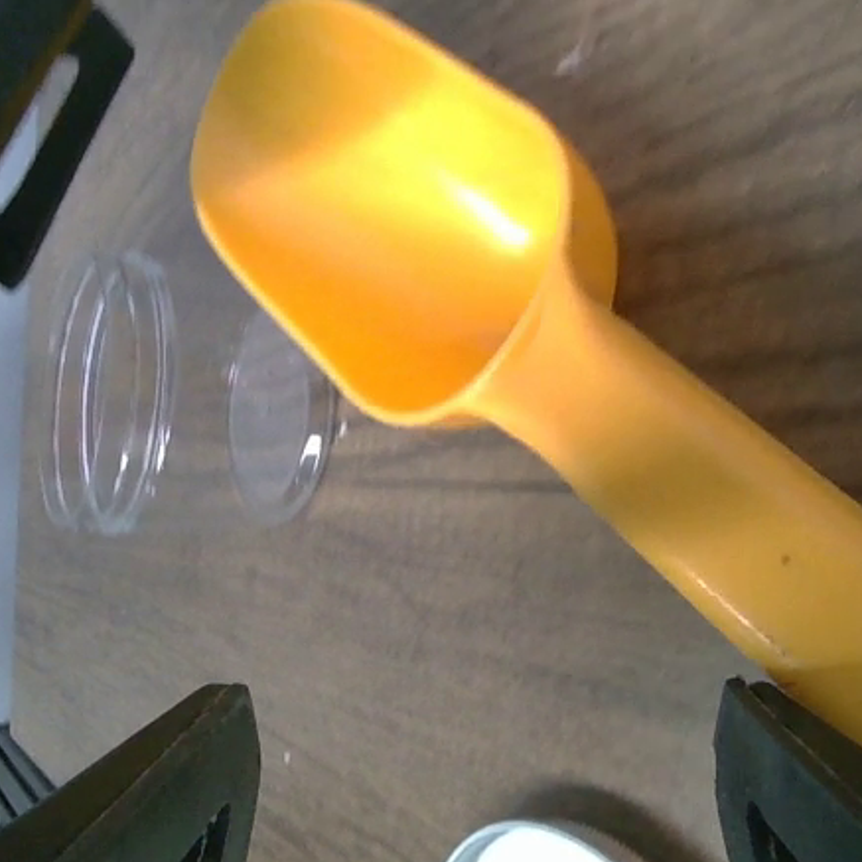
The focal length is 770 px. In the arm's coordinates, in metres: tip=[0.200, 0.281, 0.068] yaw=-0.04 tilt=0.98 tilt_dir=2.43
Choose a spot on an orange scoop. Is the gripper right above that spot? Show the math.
Orange scoop: pixel (405, 215)
Where the gripper would land: (735, 679)
Error right in the picture: about -0.064 m
Error up in the picture: about 0.097 m
Picture right, in the arm's axes = (cos(yaw), sin(yaw)) = (cos(-0.04), sin(-0.04)) = (0.999, -0.040)
Picture up, in the arm's axes = (-sin(yaw), cos(yaw)) = (0.040, 0.999)
Move = error right * picture right + error up * picture up = -0.064 * (0.999, -0.040) + 0.097 * (0.040, 0.999) = (-0.060, 0.099) m
Target = tip + move = (0.200, 0.281) + (-0.060, 0.099) = (0.140, 0.380) m
Distance to move = sqrt((-0.060)^2 + 0.099^2) = 0.116 m
Lined up (within 0.02 m)? 0.116 >= 0.02, so no
